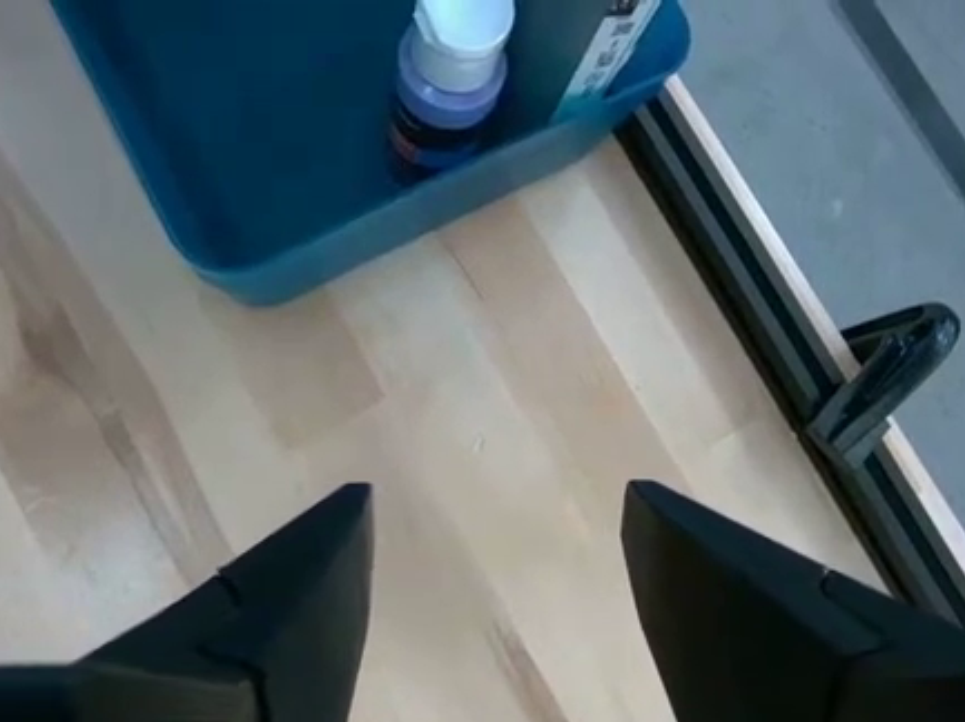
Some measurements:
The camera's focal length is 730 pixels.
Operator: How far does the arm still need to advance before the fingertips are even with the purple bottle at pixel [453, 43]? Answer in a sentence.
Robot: Ignoring sideways offset, the purple bottle at pixel [453, 43] is ahead of the fingertips along the gripper's pointing direction by 119 mm.
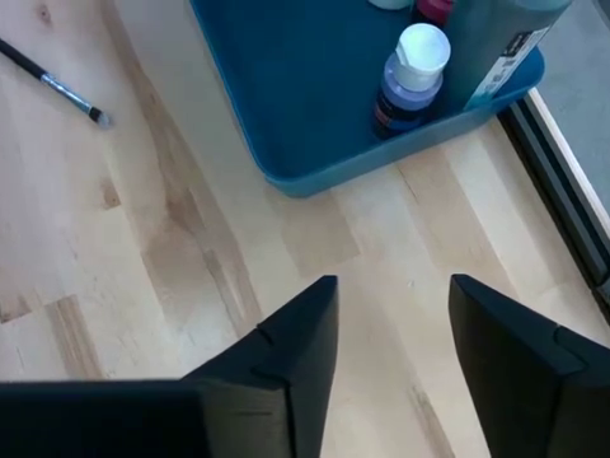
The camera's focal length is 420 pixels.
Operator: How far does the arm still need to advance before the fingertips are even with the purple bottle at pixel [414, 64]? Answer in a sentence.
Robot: Ignoring sideways offset, the purple bottle at pixel [414, 64] is ahead of the fingertips along the gripper's pointing direction by 124 mm.
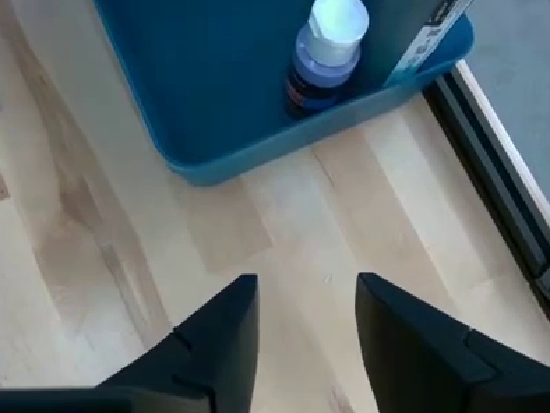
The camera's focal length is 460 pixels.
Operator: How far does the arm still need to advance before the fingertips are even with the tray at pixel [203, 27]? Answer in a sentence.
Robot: Ignoring sideways offset, the tray at pixel [203, 27] is ahead of the fingertips along the gripper's pointing direction by 239 mm.
